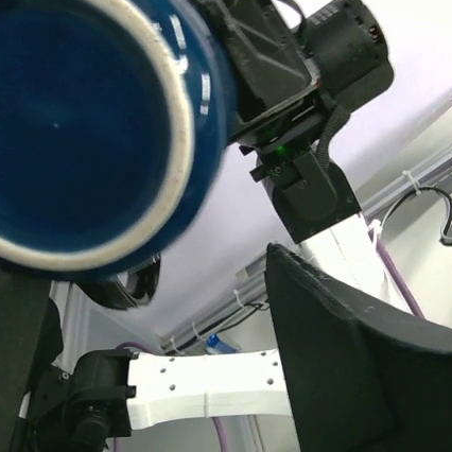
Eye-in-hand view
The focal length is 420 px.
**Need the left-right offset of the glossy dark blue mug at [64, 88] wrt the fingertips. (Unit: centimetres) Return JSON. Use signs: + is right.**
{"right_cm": -1.9}

